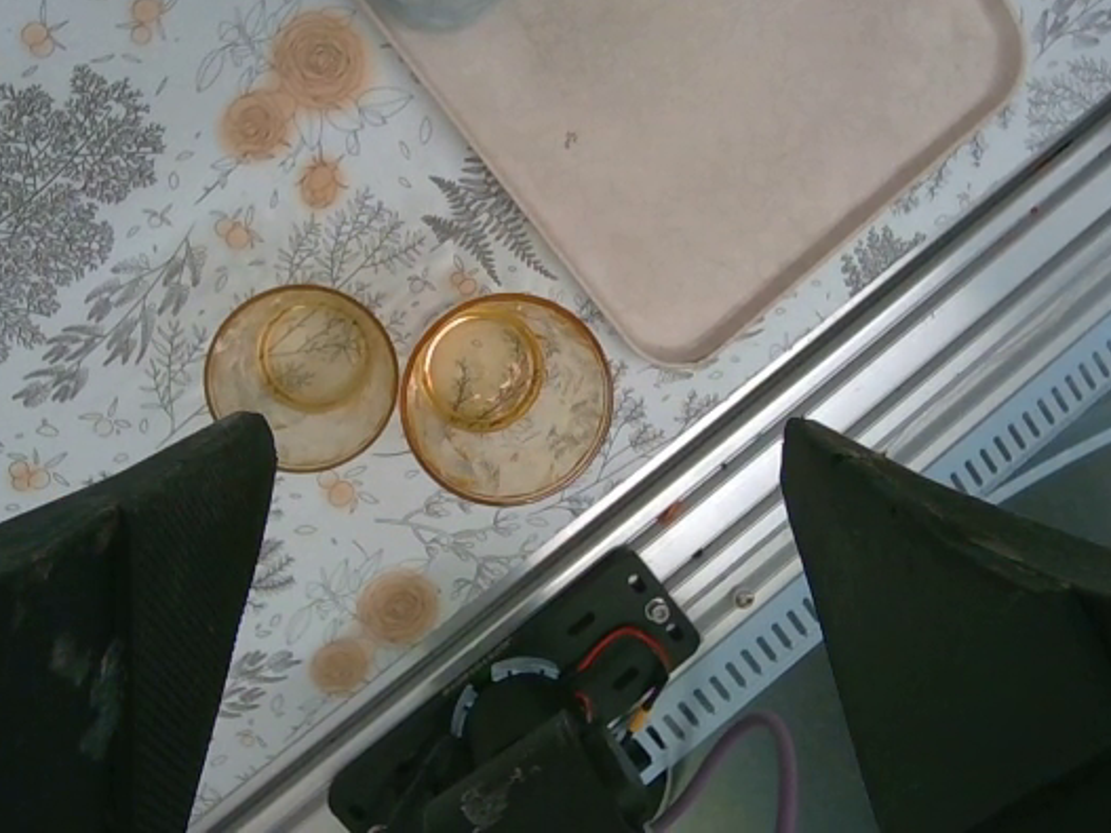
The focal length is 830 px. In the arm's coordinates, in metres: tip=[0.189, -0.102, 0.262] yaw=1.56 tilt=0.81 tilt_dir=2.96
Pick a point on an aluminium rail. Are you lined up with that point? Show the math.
Aluminium rail: pixel (949, 349)
Where the gripper would land if it went straight down: (446, 337)
Offset right in the image: about 0.282 m
Offset up in the image: about -0.017 m
Image right, in the arm's axes = (cos(yaw), sin(yaw)) = (cos(1.56), sin(1.56)) = (0.011, 1.000)
Image up, in the arm's axes = (-sin(yaw), cos(yaw)) = (-1.000, 0.011)
Move = offset right * image right + offset up * image up = 0.282 * (0.011, 1.000) + (-0.017) * (-1.000, 0.011) = (0.020, 0.282) m
New position = tip + move = (0.189, -0.102) + (0.020, 0.282) = (0.209, 0.180) m
Distance to move = sqrt(0.020^2 + 0.282^2) = 0.283 m
Lined up (within 0.02 m)? 0.283 >= 0.02, so no
